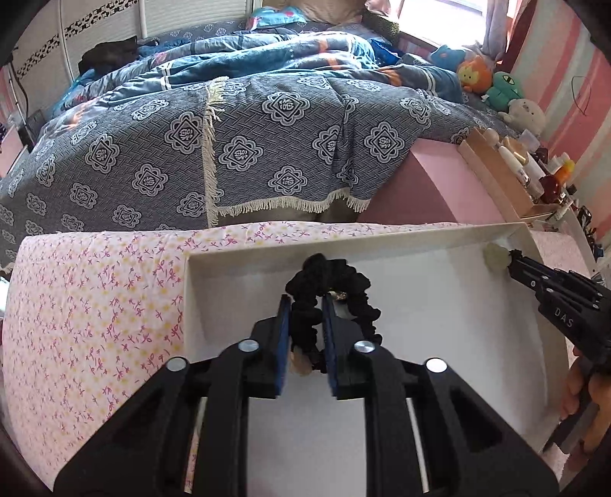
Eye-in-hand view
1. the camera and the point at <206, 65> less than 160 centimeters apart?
yes
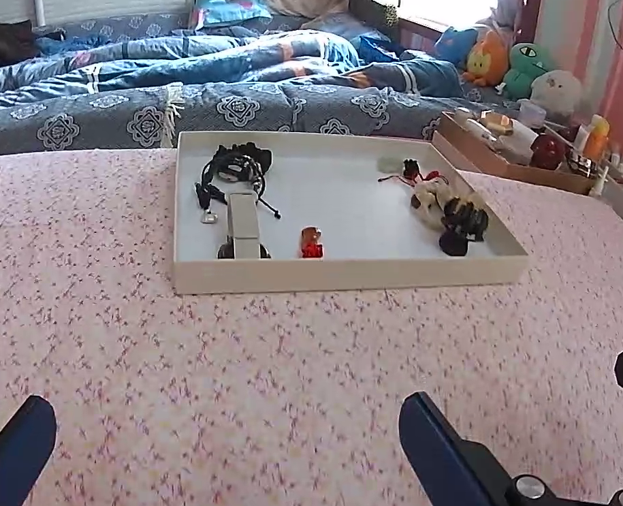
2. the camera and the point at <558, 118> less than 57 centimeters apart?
no
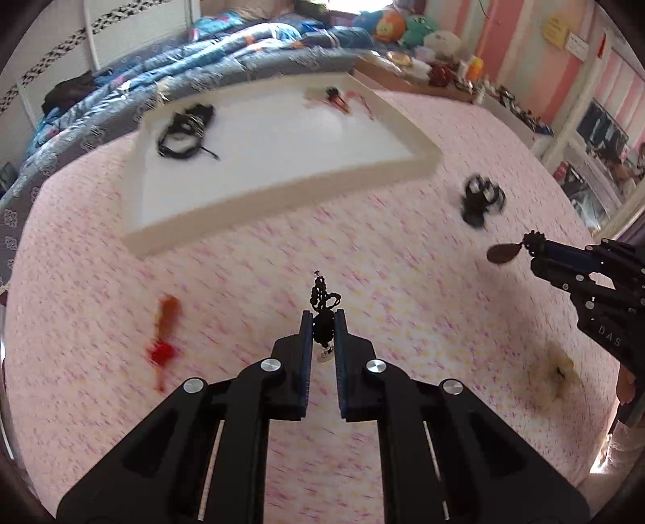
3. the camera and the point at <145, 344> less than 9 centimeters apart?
no
